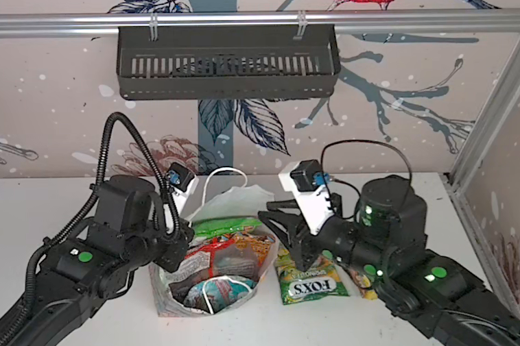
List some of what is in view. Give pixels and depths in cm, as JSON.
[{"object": "black corrugated cable conduit", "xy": [92, 194], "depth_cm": 60.0}]
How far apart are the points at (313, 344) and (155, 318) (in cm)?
31.1
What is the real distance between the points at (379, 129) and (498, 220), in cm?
33.0
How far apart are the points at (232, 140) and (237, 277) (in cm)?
40.3
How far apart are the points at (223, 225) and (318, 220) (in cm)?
24.3
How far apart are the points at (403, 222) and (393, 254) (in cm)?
4.3
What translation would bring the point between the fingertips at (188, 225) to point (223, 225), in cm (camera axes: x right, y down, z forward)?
5.9, 0.1, 5.7
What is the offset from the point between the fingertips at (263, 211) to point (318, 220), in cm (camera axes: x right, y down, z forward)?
6.0, 1.4, -8.7
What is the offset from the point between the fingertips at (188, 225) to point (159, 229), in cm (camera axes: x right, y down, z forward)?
-3.8, 0.5, -10.9
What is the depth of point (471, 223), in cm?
120.9
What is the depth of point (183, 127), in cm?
116.9
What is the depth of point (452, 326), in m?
0.510
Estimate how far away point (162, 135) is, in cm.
118.6
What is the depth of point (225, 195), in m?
0.821
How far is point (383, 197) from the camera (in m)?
0.555
